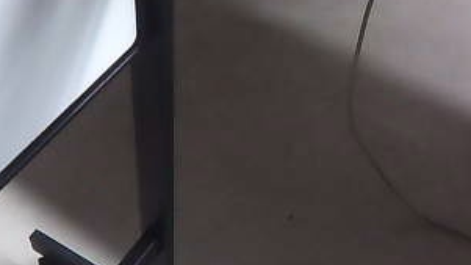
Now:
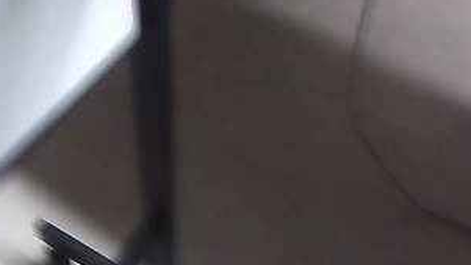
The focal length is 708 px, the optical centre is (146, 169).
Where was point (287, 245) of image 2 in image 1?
[285, 255]
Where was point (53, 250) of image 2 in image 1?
[48, 262]
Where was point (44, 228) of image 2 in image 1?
[40, 239]
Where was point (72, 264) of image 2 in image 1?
out of view
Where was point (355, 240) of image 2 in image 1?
[354, 251]
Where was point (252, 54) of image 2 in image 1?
[250, 61]
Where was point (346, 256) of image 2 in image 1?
out of view
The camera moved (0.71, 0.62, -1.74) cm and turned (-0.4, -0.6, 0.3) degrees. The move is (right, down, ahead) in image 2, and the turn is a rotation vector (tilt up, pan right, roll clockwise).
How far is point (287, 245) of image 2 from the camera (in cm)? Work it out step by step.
In image 1: (285, 255)
Lens distortion: small
Corrected for the turn = (285, 255) rotated by (0.4, 0.6, -0.3) degrees = (293, 249)
Disparity in x = 293 - 287 = 6 px, too small to triangulate
Estimated depth ~ 130.7 cm
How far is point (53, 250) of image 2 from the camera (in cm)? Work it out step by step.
In image 1: (48, 262)
Lens distortion: small
Corrected for the turn = (48, 262) rotated by (0.4, 0.6, -0.3) degrees = (56, 257)
Disparity in y = 257 - 250 = 7 px, too small to triangulate
Estimated depth ~ 124.8 cm
